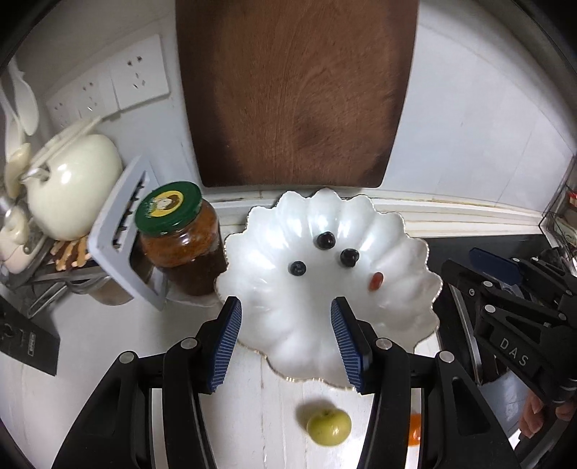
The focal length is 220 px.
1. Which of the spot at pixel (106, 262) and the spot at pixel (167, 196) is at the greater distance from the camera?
spot at pixel (167, 196)
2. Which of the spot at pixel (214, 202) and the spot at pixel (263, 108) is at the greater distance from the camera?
spot at pixel (214, 202)
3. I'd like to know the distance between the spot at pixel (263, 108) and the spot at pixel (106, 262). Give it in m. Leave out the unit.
0.238
